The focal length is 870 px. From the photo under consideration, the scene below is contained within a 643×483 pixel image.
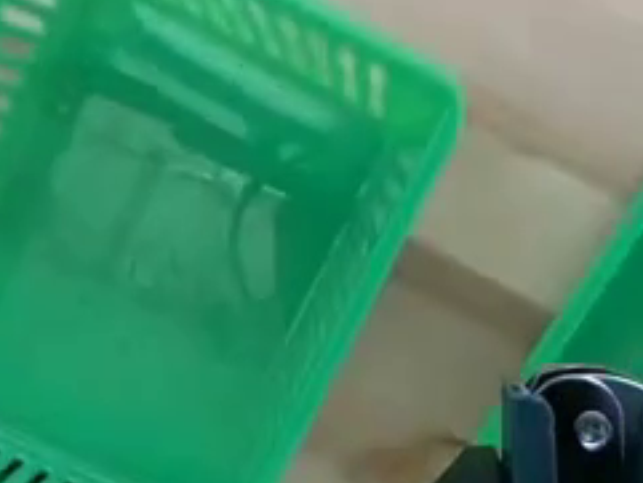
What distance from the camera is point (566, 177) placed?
232 millimetres

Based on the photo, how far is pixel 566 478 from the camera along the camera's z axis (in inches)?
3.48

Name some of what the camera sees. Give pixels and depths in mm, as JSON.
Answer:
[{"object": "stapler", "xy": [580, 425], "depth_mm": 89}]

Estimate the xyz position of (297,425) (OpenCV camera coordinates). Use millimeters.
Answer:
(-5, 40, 191)

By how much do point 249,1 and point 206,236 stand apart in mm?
72

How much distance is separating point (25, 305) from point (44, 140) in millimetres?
45

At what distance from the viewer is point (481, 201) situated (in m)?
0.236

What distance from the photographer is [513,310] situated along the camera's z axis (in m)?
0.236

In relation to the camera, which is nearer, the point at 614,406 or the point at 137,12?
the point at 614,406

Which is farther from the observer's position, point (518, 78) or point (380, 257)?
point (518, 78)

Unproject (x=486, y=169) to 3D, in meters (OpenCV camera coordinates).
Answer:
(0.045, -0.020, 0.235)

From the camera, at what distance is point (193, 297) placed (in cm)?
24.8

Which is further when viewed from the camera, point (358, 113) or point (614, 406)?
point (358, 113)

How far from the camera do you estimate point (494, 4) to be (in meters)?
0.234

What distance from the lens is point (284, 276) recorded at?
244mm

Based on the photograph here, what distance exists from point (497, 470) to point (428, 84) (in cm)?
10.3

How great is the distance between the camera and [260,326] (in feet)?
0.809
